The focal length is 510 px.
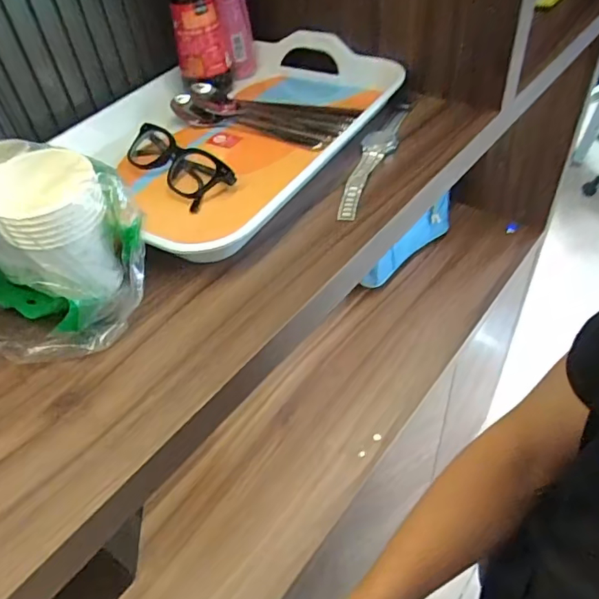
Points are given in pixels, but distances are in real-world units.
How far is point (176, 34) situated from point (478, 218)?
0.684 m

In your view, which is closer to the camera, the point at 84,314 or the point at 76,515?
the point at 76,515

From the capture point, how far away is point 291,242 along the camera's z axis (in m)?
0.425

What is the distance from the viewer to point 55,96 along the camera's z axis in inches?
21.32

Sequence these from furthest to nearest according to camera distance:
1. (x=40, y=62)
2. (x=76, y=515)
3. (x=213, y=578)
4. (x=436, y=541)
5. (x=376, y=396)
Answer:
(x=376, y=396), (x=213, y=578), (x=40, y=62), (x=436, y=541), (x=76, y=515)

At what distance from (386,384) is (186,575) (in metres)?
0.396

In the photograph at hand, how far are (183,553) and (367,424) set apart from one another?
0.311 metres

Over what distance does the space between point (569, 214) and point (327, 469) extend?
1885 millimetres

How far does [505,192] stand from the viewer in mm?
1014

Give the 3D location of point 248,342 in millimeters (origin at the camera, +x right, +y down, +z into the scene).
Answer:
(-36, 30, 358)

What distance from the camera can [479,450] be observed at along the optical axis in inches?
17.71

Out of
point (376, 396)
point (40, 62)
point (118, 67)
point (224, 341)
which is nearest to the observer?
point (224, 341)

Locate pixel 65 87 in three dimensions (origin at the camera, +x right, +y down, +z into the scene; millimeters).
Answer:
(-248, -225, 541)

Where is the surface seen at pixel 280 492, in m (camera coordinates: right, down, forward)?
(-0.027, 0.272, 0.720)

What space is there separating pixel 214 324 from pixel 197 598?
431mm

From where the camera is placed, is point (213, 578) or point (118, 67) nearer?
point (118, 67)

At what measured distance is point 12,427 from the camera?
325mm

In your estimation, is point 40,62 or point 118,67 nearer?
point 40,62

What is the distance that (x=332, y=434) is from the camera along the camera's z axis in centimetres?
77.4

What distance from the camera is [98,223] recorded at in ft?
1.112

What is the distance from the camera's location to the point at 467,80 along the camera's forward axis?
0.529m

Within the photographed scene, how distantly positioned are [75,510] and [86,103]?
1.490 ft

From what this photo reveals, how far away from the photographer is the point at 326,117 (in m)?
0.555
